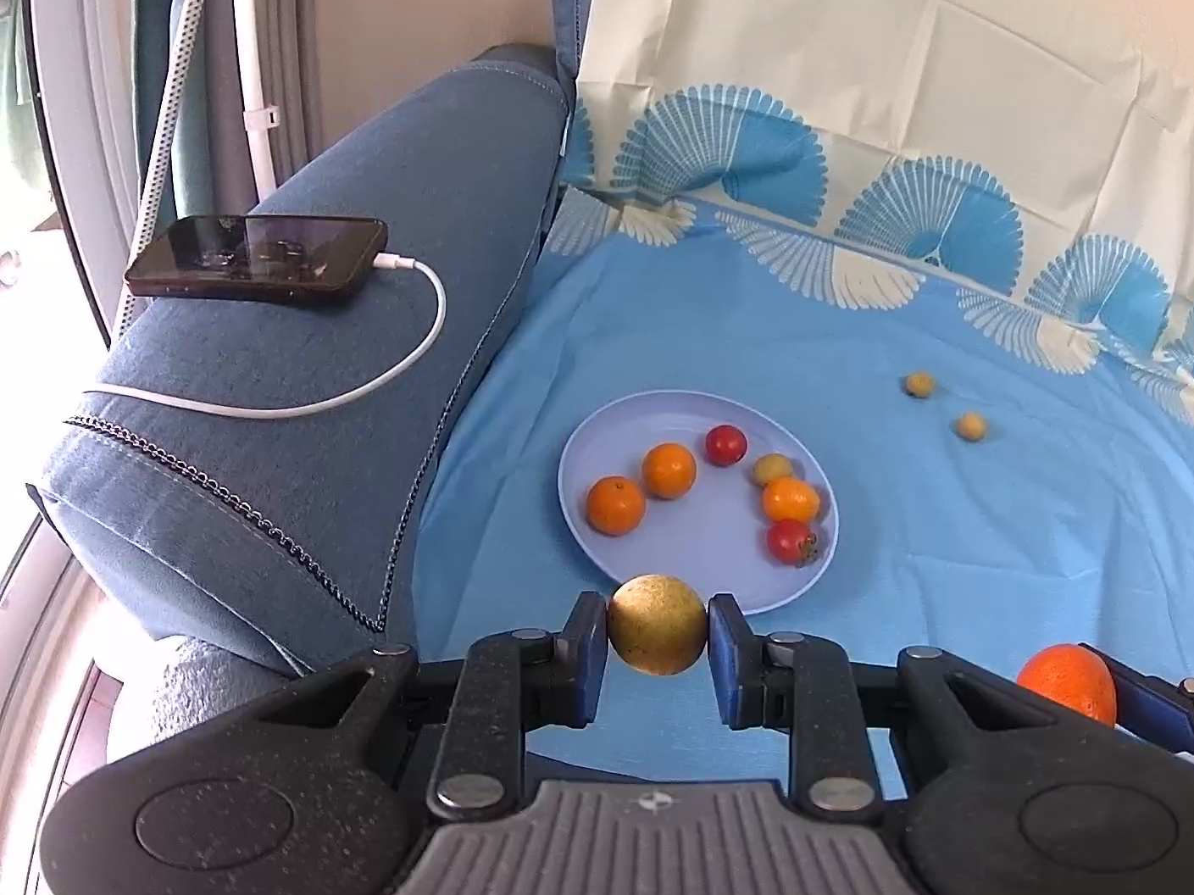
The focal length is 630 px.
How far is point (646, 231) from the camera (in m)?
0.670
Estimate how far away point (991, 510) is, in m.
0.491
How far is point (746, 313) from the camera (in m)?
0.610
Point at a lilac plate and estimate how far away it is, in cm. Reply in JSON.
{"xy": [703, 537], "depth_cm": 41.9}
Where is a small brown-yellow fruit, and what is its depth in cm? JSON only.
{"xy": [657, 617], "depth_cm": 13.1}
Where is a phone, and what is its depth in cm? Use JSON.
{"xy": [261, 258], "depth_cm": 28.2}
